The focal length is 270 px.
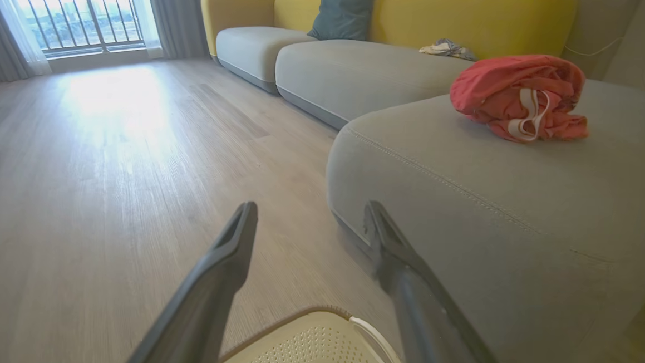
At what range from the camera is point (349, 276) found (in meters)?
0.684

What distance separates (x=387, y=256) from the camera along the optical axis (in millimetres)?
83

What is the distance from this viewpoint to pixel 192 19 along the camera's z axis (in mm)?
3008

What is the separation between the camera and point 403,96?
0.945 metres

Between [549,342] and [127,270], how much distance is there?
86.6 cm

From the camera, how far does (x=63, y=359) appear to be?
506mm

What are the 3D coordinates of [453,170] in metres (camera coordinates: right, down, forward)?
(0.208, -0.017, 0.435)

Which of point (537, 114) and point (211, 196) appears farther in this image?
point (211, 196)

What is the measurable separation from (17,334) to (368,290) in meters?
0.778

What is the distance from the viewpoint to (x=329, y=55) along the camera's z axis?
1.279 meters

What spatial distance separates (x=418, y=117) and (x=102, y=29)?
3.616 m

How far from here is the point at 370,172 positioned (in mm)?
548

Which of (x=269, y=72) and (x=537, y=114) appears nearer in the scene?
(x=537, y=114)

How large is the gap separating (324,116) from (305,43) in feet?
1.686

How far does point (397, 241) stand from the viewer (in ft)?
0.282

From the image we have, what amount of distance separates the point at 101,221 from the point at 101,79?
86.67 inches

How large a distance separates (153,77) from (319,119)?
178.4 centimetres

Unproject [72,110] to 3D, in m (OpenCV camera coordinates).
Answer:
(-1.601, -0.455, 1.668)

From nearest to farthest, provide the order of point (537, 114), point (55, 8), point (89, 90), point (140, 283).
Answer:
point (537, 114) → point (140, 283) → point (89, 90) → point (55, 8)

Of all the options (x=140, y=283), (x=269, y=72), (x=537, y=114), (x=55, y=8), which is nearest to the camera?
(x=537, y=114)

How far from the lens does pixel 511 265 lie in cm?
35.8

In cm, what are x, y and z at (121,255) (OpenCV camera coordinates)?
(-54.6, 20.2, 72.5)

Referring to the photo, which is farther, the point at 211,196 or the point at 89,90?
the point at 89,90
